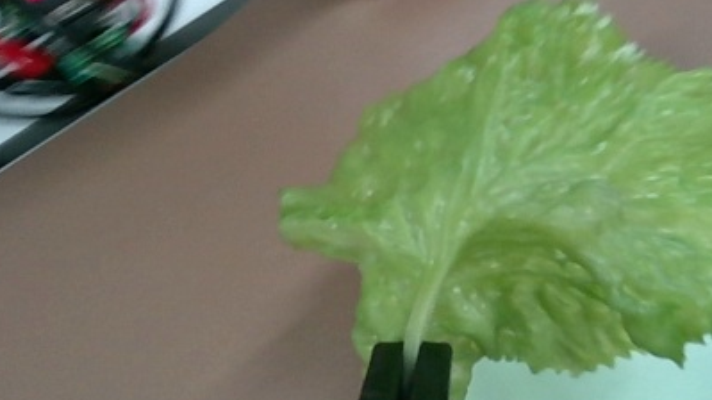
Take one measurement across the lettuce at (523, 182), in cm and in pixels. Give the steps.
True size ≈ 9.2 cm
Edges: (446, 64), (634, 351)
Size in the image = sqrt((634 - 446)^2 + (351 - 64)^2) = 343 px
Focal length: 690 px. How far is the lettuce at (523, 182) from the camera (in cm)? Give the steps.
Distance = focal length * true size / size in the image = 690 * 9.2 / 343 = 18.5 cm
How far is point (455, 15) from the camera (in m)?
0.336
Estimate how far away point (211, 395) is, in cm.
27.4
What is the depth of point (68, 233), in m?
0.306
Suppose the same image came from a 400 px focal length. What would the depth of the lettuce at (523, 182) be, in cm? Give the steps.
Distance = focal length * true size / size in the image = 400 * 9.2 / 343 = 10.7 cm
